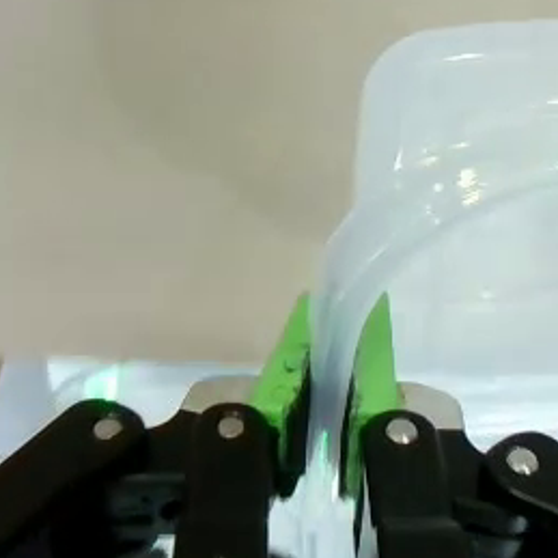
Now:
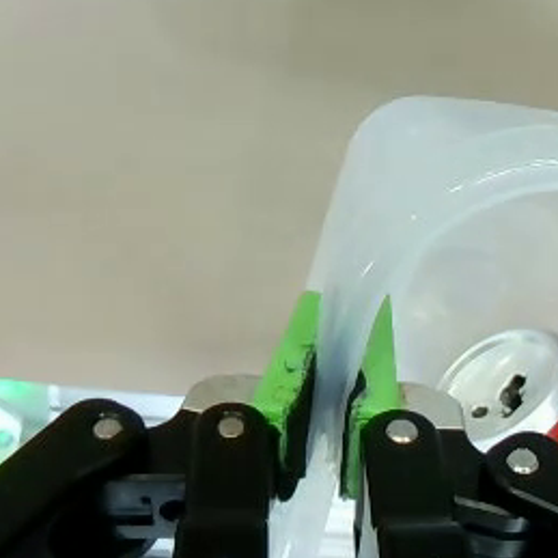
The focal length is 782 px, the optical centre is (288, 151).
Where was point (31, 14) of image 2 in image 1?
out of view
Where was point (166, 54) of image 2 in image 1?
out of view
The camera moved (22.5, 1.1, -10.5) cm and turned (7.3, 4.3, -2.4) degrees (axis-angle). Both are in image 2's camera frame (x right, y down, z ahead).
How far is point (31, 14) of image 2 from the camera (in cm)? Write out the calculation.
In image 1: out of view, so can't triangulate
Depth ≈ 37.2 cm
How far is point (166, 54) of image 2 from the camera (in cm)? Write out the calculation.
In image 1: out of view, so can't triangulate
Depth ≈ 38.5 cm
